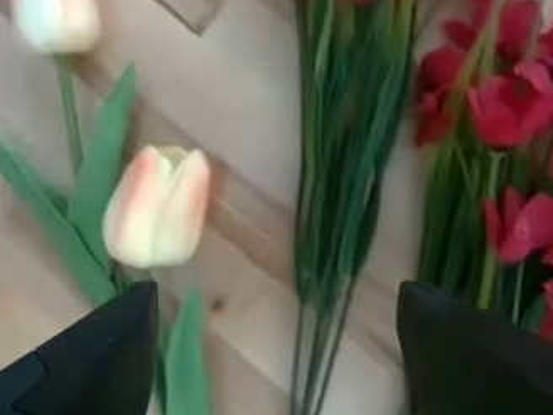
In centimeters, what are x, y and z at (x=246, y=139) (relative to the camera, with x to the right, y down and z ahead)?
(-1.2, -2.7, 21.7)

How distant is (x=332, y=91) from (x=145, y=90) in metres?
0.076

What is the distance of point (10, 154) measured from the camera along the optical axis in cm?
21.9

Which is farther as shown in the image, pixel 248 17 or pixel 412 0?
pixel 248 17

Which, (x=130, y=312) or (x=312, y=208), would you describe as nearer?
(x=130, y=312)

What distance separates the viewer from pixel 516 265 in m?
0.184

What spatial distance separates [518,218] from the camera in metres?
0.175

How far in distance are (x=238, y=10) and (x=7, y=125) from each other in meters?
0.108

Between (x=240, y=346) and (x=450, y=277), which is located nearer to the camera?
(x=450, y=277)

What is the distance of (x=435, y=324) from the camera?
91 mm

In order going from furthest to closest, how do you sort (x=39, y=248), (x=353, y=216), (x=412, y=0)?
(x=39, y=248), (x=353, y=216), (x=412, y=0)

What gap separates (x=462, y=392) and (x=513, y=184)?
11.6 centimetres

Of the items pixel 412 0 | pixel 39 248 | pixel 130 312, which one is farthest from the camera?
pixel 39 248

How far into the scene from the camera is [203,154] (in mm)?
218

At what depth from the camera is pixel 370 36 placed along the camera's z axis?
0.190m

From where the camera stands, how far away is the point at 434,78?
18.6cm

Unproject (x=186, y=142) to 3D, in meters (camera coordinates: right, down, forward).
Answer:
(-0.036, -0.026, 0.218)

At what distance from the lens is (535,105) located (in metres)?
0.175

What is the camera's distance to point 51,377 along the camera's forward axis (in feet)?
0.213

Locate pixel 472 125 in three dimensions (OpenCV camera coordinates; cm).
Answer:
(6.3, -2.7, 18.3)

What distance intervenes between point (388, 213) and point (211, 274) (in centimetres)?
7.3

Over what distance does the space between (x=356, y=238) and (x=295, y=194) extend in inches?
1.17

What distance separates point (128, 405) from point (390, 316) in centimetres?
14.7
